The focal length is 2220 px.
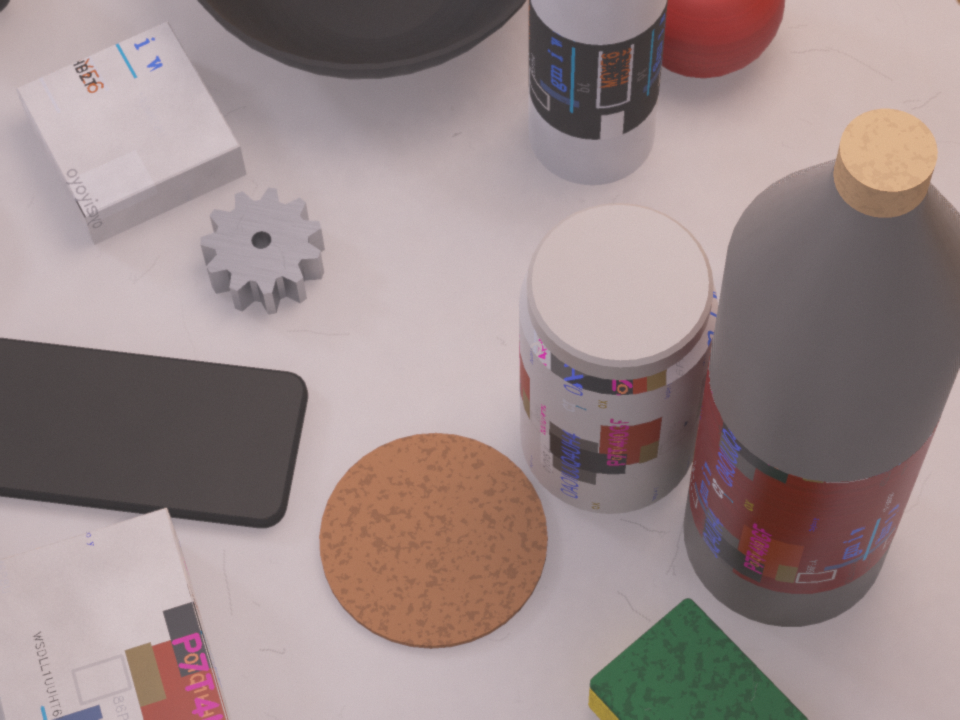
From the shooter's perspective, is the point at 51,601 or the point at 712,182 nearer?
the point at 51,601

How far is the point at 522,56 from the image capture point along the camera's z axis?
1.075 metres

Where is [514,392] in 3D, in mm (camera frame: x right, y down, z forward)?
(15, 15, 995)

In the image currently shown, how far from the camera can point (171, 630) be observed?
2.974ft

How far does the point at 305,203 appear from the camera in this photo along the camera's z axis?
1018mm

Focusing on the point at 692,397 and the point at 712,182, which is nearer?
the point at 692,397

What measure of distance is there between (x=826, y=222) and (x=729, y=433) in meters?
0.131

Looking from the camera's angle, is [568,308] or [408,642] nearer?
[568,308]

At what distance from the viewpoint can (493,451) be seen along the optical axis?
978mm

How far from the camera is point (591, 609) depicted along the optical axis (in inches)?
37.33

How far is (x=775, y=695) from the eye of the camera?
89.7 cm

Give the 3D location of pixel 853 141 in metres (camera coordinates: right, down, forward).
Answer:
(0.115, -0.067, 0.686)

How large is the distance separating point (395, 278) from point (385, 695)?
19.9 cm

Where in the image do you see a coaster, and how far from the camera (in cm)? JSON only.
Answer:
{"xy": [433, 540], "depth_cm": 95.9}

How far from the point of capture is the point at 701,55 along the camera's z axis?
1024 millimetres

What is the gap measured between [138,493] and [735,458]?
28.3 cm

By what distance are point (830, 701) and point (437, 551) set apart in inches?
7.00

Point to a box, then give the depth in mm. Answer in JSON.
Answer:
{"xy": [132, 132], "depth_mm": 1028}

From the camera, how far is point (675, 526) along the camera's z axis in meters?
0.964
